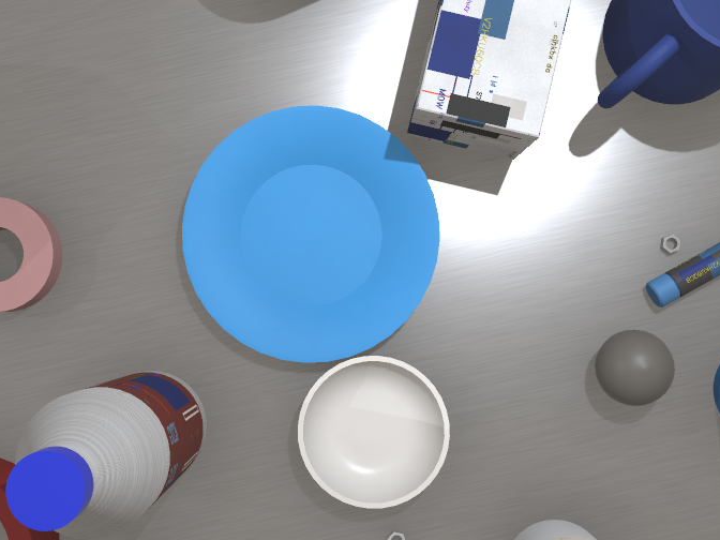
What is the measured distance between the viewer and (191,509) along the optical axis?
569mm

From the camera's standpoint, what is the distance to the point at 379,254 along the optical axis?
0.573 m

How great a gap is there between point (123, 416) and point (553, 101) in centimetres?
31.7

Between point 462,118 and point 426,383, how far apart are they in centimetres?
15.0

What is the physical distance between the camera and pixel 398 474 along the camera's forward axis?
56.5 cm

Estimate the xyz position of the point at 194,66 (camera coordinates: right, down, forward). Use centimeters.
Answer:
(-9.9, -12.1, 58.0)

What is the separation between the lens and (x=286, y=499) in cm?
57.0

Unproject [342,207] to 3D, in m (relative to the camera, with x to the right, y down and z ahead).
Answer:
(-0.010, -0.037, 0.574)

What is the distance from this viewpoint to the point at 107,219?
0.575 metres

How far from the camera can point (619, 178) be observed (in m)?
0.582

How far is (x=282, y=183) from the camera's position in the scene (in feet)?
1.883

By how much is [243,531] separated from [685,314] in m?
0.288

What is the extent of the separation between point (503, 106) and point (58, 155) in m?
0.263

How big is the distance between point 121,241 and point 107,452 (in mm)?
204

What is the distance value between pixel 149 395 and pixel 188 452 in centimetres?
5.0

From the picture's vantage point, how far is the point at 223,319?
558 millimetres

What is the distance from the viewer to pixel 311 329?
1.850 ft

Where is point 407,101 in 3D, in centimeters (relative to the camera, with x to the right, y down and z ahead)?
(2.8, -10.0, 58.2)
